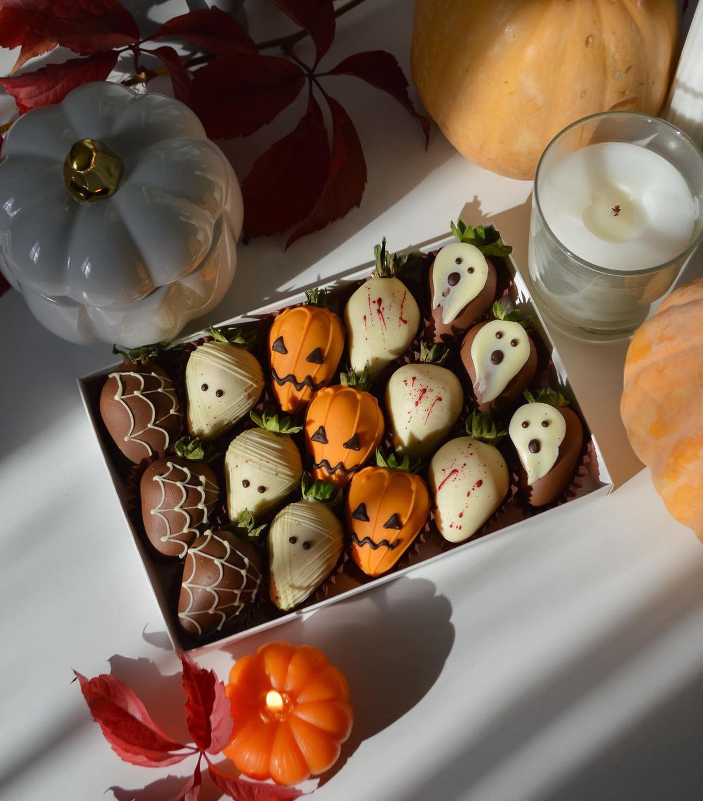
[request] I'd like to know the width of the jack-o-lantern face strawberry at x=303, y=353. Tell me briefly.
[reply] Just about 3.4 cm.
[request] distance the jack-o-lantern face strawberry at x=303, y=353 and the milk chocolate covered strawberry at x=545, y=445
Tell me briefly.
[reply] Estimated: 11.8 cm.
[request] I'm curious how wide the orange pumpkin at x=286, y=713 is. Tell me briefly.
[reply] It's about 5.9 cm across.
